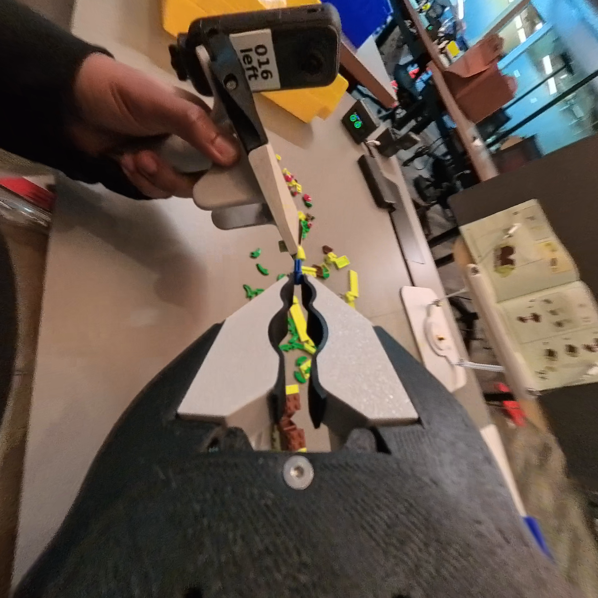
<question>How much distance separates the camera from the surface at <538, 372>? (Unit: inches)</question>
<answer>Roughly 14.4 in from the viewpoint.</answer>
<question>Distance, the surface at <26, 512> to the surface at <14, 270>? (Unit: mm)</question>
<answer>About 152 mm, straight-line.</answer>
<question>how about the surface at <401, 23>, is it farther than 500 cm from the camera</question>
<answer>No.</answer>
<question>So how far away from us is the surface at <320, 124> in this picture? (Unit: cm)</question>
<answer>Roughly 54.5 cm.</answer>
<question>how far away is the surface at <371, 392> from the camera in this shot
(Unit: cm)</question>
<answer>Looks like 7.0 cm.</answer>
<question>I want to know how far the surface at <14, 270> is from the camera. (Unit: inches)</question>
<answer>The depth is 6.9 in.</answer>
